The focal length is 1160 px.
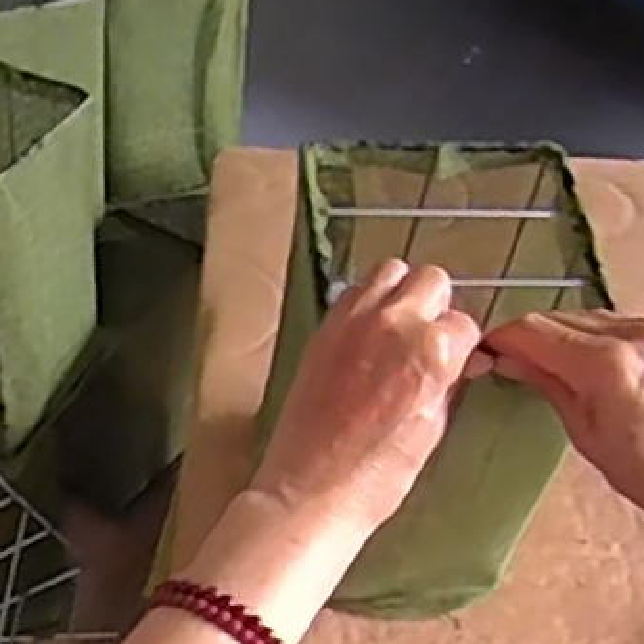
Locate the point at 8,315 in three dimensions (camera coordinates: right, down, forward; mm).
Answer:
(-215, -5, 783)

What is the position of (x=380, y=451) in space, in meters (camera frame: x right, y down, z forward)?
(0.023, 0.051, 0.459)

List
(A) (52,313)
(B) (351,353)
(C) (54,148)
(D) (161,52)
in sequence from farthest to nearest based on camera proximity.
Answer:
(D) (161,52), (A) (52,313), (C) (54,148), (B) (351,353)

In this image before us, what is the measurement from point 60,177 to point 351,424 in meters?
0.397

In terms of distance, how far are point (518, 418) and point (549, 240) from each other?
92 mm

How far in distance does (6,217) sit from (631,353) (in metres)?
0.416

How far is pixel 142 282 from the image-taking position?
105.0 cm

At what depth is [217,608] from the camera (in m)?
0.407

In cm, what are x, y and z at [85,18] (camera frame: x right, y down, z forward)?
(-18.2, -23.4, 88.4)

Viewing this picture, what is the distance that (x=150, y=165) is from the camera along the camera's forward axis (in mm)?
1091

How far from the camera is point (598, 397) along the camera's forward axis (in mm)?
486

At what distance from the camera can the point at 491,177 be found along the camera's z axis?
62.0cm

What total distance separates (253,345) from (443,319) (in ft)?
1.218

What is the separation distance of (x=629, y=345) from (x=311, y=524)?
0.153 m

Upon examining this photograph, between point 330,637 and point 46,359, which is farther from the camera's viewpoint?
point 46,359

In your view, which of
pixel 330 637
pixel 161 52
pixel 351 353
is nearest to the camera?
pixel 351 353

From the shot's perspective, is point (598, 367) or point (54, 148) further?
point (54, 148)

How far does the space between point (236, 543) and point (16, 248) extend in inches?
15.16

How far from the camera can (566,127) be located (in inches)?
74.71

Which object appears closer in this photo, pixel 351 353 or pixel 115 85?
pixel 351 353

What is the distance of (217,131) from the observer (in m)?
1.104

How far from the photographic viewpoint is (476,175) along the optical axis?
2.036 ft

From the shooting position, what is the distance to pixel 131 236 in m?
1.061
